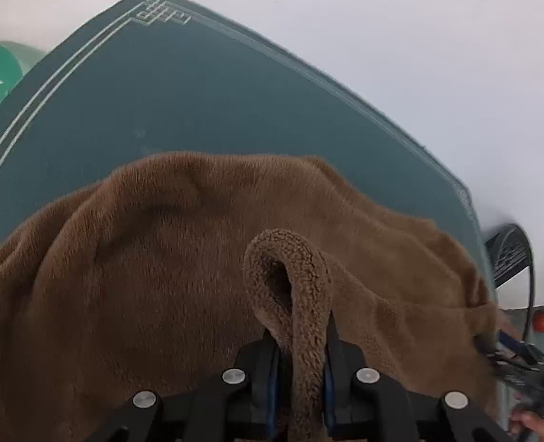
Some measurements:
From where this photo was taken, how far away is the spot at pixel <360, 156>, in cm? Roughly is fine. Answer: 36
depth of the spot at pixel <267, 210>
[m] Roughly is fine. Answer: 0.18
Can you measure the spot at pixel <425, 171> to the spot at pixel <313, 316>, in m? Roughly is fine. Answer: 0.48
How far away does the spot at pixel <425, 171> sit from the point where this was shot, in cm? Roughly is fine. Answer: 47
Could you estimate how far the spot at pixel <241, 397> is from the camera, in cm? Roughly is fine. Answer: 7
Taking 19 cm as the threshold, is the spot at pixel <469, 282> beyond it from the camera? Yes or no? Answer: yes
